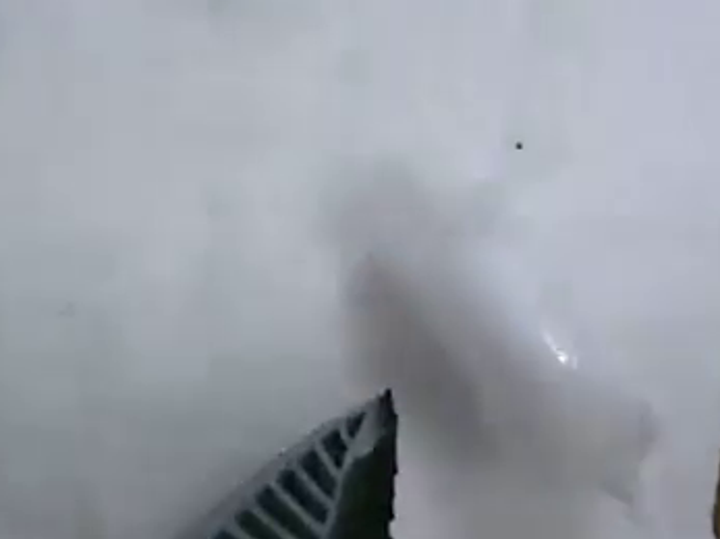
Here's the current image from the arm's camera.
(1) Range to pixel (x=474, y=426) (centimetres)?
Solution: It's 15.1 centimetres away.
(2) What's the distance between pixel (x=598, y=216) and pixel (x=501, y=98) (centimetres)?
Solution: Around 2.8 centimetres, point to point.
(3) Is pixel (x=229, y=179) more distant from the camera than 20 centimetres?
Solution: No
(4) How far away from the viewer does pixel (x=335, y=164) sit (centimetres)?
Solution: It's 14.1 centimetres away.
